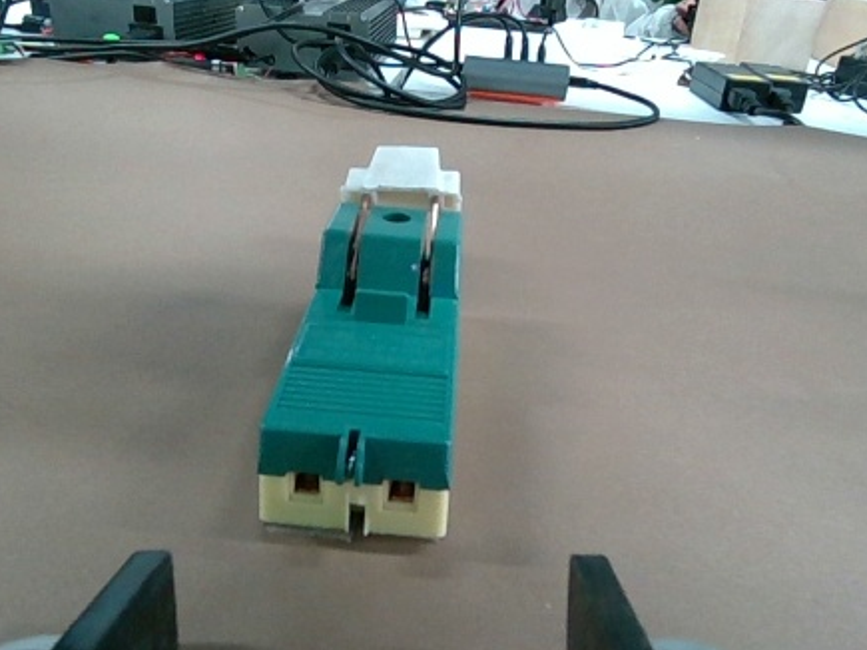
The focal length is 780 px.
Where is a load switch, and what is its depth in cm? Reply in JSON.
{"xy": [367, 357], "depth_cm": 19.5}
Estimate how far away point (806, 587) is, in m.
0.176
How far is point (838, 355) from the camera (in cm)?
28.1
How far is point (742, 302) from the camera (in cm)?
31.8
